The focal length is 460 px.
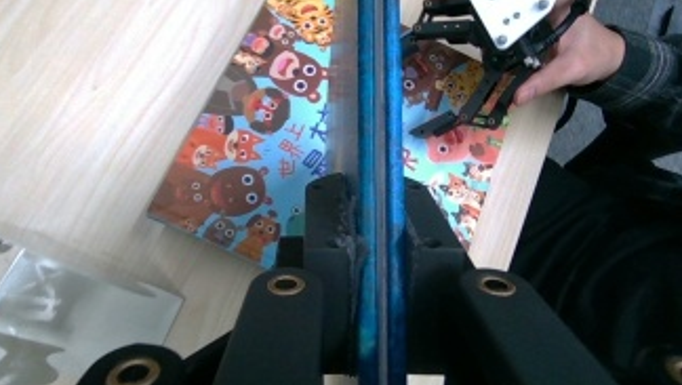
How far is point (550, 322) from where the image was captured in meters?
0.06

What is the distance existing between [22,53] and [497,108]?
41.7 centimetres

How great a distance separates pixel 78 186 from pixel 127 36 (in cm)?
14.8

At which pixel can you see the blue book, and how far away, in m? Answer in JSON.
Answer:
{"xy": [371, 87], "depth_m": 0.086}

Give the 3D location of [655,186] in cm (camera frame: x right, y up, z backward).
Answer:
(34.7, 0.7, -51.6)

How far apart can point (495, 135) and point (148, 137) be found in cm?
31.9

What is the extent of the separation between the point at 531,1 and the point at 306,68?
0.628 feet

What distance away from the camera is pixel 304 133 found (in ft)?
1.30

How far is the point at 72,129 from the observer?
389 millimetres

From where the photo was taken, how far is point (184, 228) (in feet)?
1.17

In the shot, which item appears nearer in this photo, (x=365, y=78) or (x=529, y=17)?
(x=365, y=78)

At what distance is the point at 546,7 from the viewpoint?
302 mm

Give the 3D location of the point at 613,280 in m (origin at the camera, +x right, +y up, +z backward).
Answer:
(0.273, -0.089, -0.469)

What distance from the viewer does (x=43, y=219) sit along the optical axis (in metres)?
0.37

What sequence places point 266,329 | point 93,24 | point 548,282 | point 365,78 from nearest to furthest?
point 266,329 < point 365,78 < point 93,24 < point 548,282

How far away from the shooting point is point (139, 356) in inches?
2.35

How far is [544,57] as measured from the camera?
37.1cm

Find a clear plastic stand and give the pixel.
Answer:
(34, 297)

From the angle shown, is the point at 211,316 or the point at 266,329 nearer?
the point at 266,329
